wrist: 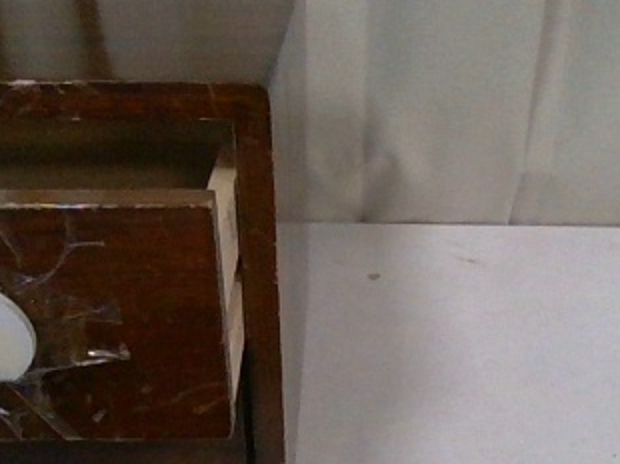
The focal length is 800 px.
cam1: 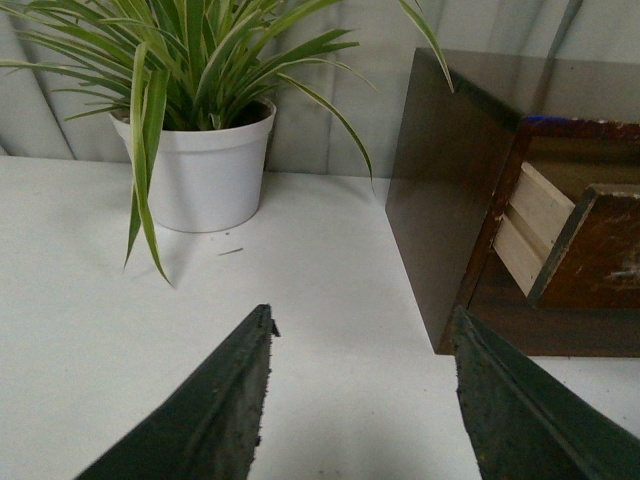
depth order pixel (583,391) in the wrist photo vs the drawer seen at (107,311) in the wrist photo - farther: pixel (583,391) in the wrist photo
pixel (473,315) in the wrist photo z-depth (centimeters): 53.7
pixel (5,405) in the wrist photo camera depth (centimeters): 23.7
